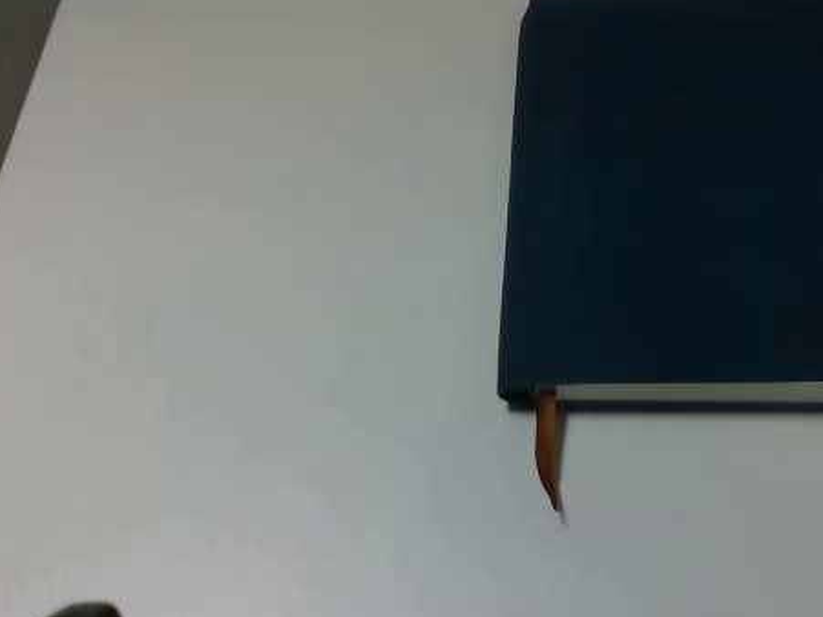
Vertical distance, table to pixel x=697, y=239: 1.6 cm
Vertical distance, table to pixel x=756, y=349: 1.8 cm
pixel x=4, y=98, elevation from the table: 0.0 cm
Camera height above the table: 34.8 cm
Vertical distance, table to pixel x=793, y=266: 1.7 cm
